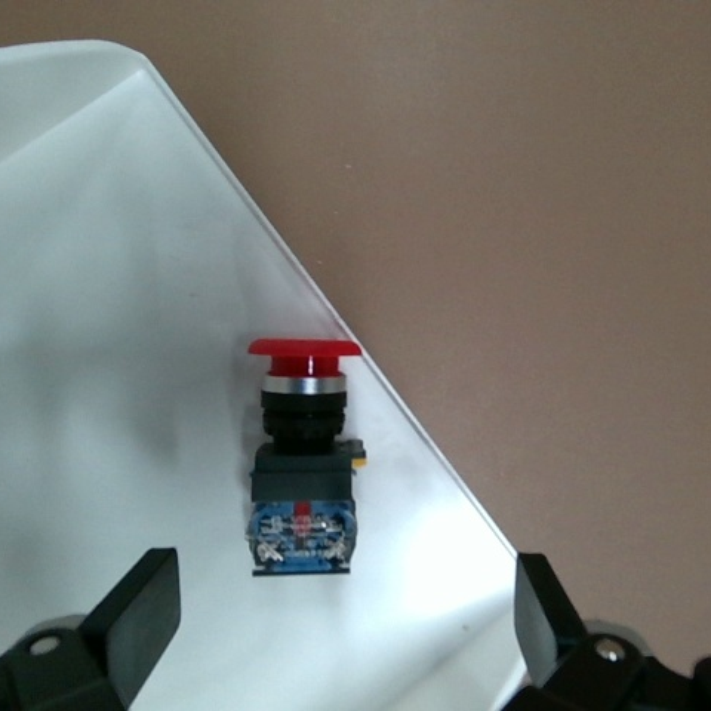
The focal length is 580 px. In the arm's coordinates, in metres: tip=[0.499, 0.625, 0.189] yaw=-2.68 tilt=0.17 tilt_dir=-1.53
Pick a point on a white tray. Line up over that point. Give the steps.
White tray: at (101, 273)
Where the gripper would land: (351, 537)
Error right in the image ≈ -0.094 m
Error up in the image ≈ 0.096 m
Image right, in the arm's axes = (cos(yaw), sin(yaw)) = (cos(-2.68), sin(-2.68)) = (-0.895, -0.445)
Image up, in the arm's axes = (-sin(yaw), cos(yaw)) = (0.445, -0.895)
Move = error right × image right + error up × image up = -0.094 × (-0.895, -0.445) + 0.096 × (0.445, -0.895) = (0.127, -0.044) m
New position = tip + move = (0.499, 0.625) + (0.127, -0.044) = (0.626, 0.581) m
Distance to move = √(0.127² + (-0.044)²) = 0.134 m
Already lined up (within 0.02 m)? 0.134 ≥ 0.02, so no
